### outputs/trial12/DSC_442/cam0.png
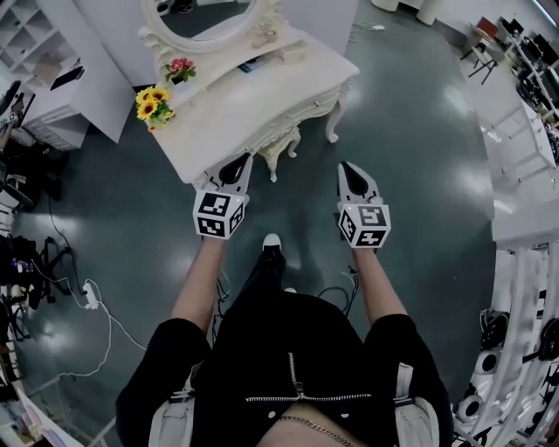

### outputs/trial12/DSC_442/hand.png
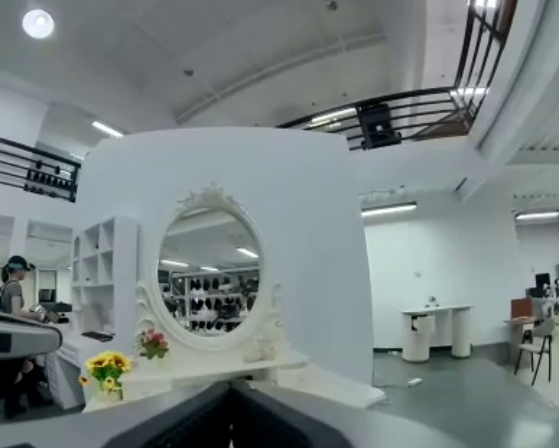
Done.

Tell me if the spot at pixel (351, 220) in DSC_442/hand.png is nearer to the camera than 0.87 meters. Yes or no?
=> No
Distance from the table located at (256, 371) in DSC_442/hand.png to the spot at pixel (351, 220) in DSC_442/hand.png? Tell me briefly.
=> ~0.90 meters
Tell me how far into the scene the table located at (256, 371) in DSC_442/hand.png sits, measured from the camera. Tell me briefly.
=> Close to 0.72 meters.
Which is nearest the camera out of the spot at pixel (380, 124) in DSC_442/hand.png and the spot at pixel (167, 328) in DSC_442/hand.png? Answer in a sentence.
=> That would be the spot at pixel (167, 328) in DSC_442/hand.png.
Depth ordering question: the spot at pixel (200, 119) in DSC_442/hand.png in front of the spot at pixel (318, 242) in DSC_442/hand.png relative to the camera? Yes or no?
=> No
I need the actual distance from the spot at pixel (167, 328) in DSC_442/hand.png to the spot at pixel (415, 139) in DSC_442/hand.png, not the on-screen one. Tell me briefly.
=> Somewhere around 3.62 meters.
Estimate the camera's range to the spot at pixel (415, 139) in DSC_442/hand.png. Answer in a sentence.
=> It's about 2.95 meters away.
